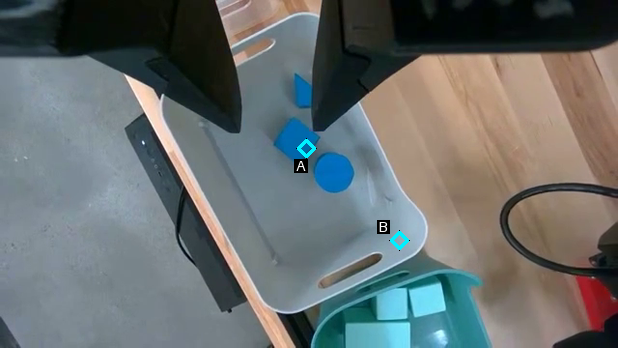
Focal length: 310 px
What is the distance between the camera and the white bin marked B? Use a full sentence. Relative to the camera, the white bin marked B sits at a depth of 10.1 inches.
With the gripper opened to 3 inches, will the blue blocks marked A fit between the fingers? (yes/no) yes
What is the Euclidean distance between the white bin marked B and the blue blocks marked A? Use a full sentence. The real-world distance between the white bin marked B and the blue blocks marked A is approximately 4.4 inches.
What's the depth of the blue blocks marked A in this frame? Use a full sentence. Looking through the camera, the blue blocks marked A is about 10.9 inches away.
